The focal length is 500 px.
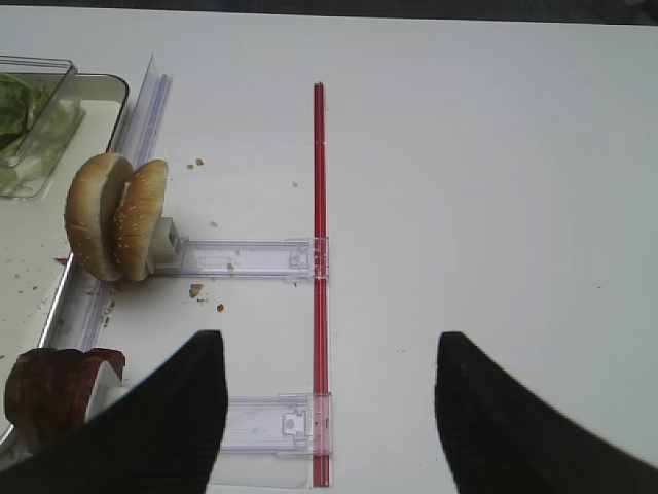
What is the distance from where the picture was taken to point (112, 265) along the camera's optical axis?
342 millimetres

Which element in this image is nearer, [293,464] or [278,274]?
[293,464]

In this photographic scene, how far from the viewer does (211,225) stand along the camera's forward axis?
423 millimetres

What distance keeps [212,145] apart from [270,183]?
7.5cm

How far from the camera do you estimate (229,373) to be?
97mm

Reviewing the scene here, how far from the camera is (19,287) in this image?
377 mm

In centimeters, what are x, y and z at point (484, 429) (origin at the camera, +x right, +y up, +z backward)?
(2.4, -3.1, -8.0)

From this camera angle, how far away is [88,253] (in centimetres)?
32.6

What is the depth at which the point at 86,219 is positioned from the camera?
31.6 centimetres

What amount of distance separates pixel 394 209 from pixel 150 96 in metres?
0.281

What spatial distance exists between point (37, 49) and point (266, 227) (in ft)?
1.180

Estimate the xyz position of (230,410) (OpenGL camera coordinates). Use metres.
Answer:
(-0.020, -0.035, -0.099)

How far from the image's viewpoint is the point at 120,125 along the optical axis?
477 mm

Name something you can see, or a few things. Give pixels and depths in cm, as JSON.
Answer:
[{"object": "red strip", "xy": [320, 258], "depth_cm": 40.8}]

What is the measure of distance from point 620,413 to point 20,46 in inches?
26.36

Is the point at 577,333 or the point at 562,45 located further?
the point at 562,45

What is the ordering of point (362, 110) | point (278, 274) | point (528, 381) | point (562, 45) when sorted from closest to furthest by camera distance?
point (528, 381)
point (278, 274)
point (362, 110)
point (562, 45)

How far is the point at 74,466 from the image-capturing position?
0.066 metres
